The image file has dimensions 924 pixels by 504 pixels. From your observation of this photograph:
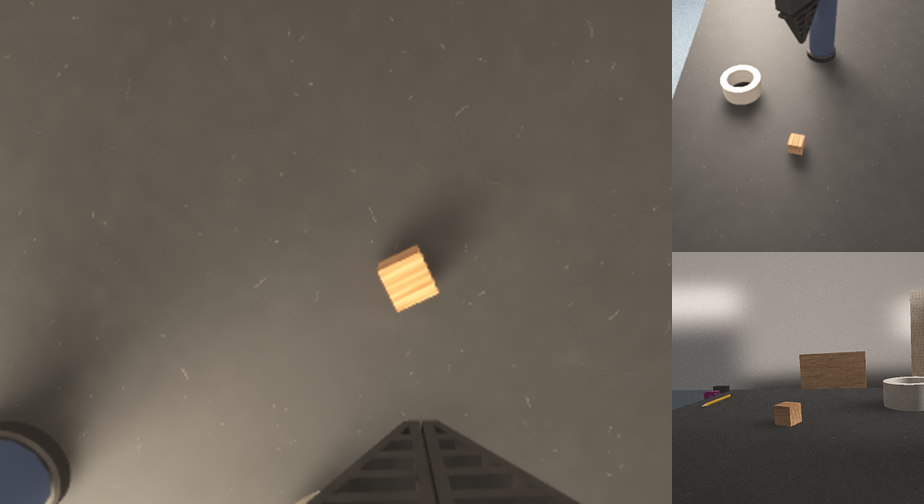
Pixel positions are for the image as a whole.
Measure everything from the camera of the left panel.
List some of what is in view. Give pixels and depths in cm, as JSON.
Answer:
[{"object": "block", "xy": [407, 279], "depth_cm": 43.7}]

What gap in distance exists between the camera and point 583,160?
44.6 centimetres

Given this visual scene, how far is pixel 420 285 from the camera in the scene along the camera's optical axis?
1.434 feet

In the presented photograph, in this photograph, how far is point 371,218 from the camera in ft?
1.53

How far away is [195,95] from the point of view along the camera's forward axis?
46.2 centimetres

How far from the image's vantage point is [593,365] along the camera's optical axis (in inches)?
18.53

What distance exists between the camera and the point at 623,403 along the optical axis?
18.65 inches

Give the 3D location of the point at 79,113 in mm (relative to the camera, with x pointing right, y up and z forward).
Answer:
(-181, 96, 470)

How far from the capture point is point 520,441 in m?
0.49

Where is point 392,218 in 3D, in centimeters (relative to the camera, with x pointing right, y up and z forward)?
(4.4, 2.4, 46.5)

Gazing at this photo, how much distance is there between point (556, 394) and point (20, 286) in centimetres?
43.5

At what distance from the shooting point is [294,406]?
1.628 feet
